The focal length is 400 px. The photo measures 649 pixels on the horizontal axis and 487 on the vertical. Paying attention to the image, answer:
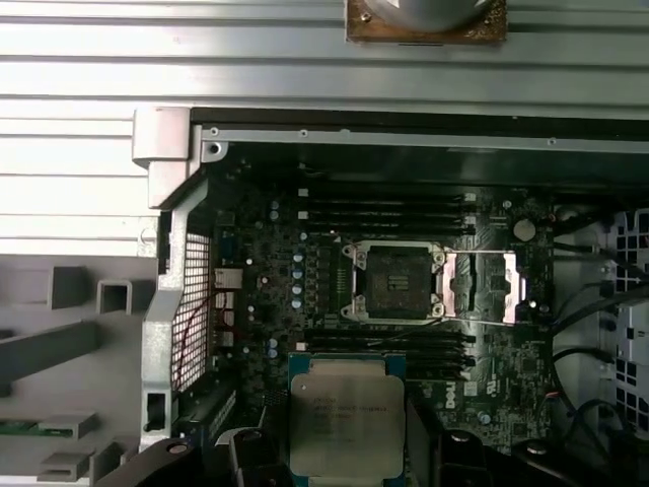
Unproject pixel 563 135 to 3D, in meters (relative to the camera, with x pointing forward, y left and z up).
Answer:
(0.220, -0.133, 0.062)

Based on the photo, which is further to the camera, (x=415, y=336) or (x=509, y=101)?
(x=509, y=101)

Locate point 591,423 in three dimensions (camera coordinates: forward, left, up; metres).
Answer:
(0.372, -0.251, -0.164)

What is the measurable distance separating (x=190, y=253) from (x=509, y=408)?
1.023 ft

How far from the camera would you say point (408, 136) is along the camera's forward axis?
0.726 ft

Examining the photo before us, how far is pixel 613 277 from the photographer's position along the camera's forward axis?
37.6 cm

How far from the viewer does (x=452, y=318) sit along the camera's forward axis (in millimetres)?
361

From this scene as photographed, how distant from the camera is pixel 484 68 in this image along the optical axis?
39.6cm

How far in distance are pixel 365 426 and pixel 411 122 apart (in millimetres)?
156

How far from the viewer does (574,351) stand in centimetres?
37.2

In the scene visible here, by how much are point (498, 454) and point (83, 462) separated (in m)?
0.391

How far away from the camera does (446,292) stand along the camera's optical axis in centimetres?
35.6

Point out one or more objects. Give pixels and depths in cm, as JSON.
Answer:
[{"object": "cpu", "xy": [345, 424], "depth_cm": 14.8}, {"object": "motherboard", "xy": [305, 255], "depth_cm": 36.6}]

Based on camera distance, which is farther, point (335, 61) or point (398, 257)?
point (335, 61)

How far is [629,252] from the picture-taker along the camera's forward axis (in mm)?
359

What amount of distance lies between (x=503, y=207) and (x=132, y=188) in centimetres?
35.4

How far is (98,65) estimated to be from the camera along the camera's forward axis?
0.398 metres
